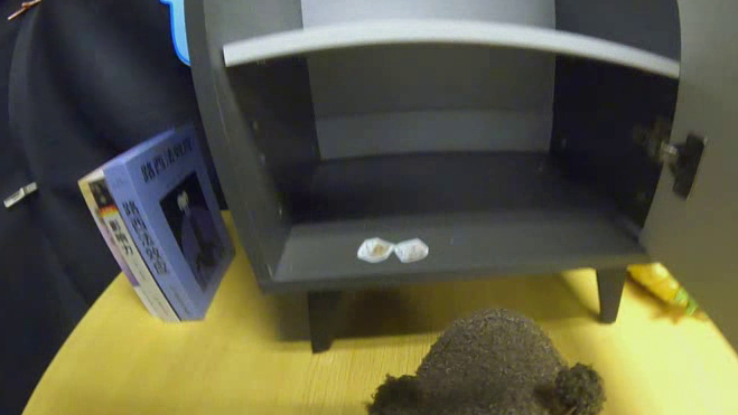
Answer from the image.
Range to pixel <569, 102> in millimeters?
Answer: 431 millimetres
Checking: how far is pixel <145, 186> from pixel <202, 380> in millimeters?
Answer: 237 millimetres
Check whether pixel <524, 360> lies at a greater depth than pixel <377, 356>.
Answer: no
Which of pixel <145, 186> or pixel <148, 321> is the shorter distance from the camera?
Answer: pixel <145, 186>
Quick one: depth of pixel <202, 380> in millimeters?
Answer: 306 millimetres
Guess how far pixel <656, 395> is from the lens. (in millimeters)
Answer: 220 millimetres
